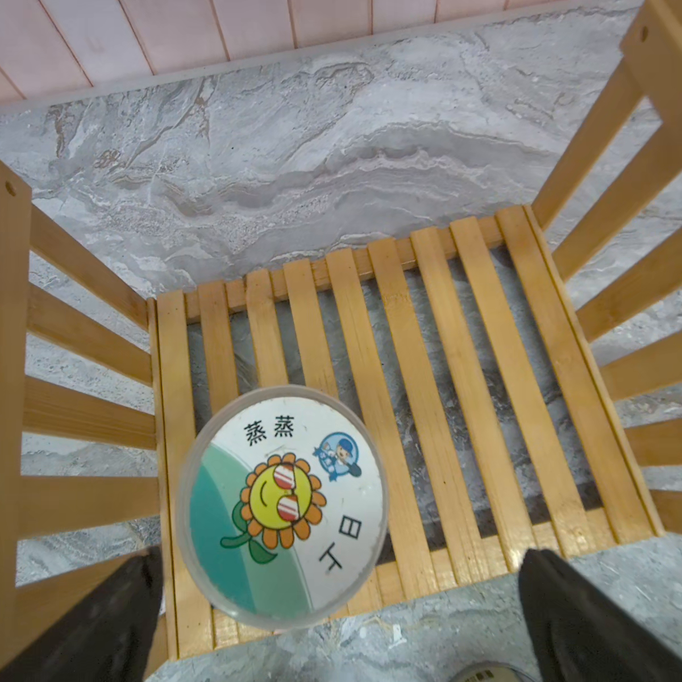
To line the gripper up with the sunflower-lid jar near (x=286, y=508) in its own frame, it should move 2.1 centimetres to the left and 2.7 centimetres down.
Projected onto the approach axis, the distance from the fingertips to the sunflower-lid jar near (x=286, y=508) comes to 4.1 centimetres.
